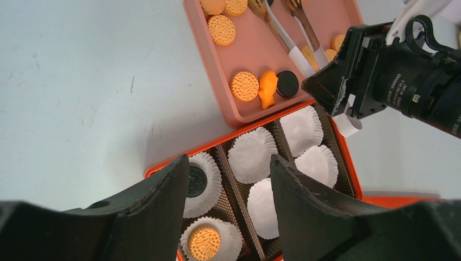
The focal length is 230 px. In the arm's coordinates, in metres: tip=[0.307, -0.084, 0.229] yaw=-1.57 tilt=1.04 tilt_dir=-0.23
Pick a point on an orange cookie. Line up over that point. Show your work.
Orange cookie: at (221, 27)
Spot straight below the gripper: (176, 158)
Offset right in the image: about 0.059 m
Offset up in the image: about 0.204 m
Image right, in the arm's axes = (cos(yaw), sin(yaw)) = (cos(-1.57), sin(-1.57)) = (0.001, -1.000)
Image up, in the arm's axes = (-sin(yaw), cos(yaw)) = (1.000, 0.001)
Move = offset right * image right + offset up * image up = 0.059 * (0.001, -1.000) + 0.204 * (1.000, 0.001) = (0.204, -0.059) m
Target = tip + move = (0.307, -0.084) + (0.204, -0.059) = (0.511, -0.143) m
Distance to move = sqrt(0.204^2 + (-0.059)^2) = 0.212 m
Lined up to begin with (within 0.02 m)? 0.212 >= 0.02, so no
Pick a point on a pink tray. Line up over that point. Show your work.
Pink tray: at (253, 54)
Spot straight below the gripper: (176, 158)
Offset right in the image: about 0.120 m
Offset up in the image: about 0.175 m
Image right, in the arm's axes = (cos(yaw), sin(yaw)) = (cos(-1.57), sin(-1.57)) = (0.001, -1.000)
Image up, in the arm's axes = (-sin(yaw), cos(yaw)) = (1.000, 0.001)
Move = offset right * image right + offset up * image up = 0.120 * (0.001, -1.000) + 0.175 * (1.000, 0.001) = (0.175, -0.120) m
Target = tip + move = (0.307, -0.084) + (0.175, -0.120) = (0.482, -0.204) m
Distance to move = sqrt(0.175^2 + (-0.120)^2) = 0.212 m
Lined up to begin with (within 0.02 m)? 0.212 >= 0.02, so no
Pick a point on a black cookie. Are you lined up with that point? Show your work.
Black cookie: at (288, 82)
Spot straight below the gripper: (176, 158)
Offset right in the image: about 0.182 m
Offset up in the image: about 0.129 m
Image right, in the arm's axes = (cos(yaw), sin(yaw)) = (cos(-1.57), sin(-1.57)) = (0.001, -1.000)
Image up, in the arm's axes = (-sin(yaw), cos(yaw)) = (1.000, 0.001)
Move = offset right * image right + offset up * image up = 0.182 * (0.001, -1.000) + 0.129 * (1.000, 0.001) = (0.129, -0.182) m
Target = tip + move = (0.307, -0.084) + (0.129, -0.182) = (0.436, -0.266) m
Distance to move = sqrt(0.129^2 + (-0.182)^2) = 0.223 m
Lined up (within 0.02 m)? 0.223 >= 0.02, so no
